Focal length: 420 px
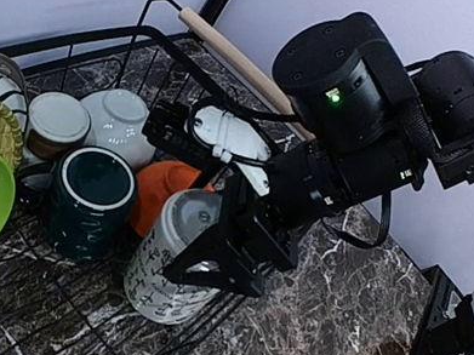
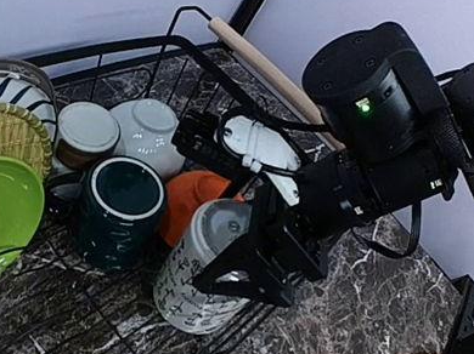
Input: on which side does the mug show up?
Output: left
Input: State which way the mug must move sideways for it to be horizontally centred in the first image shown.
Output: right
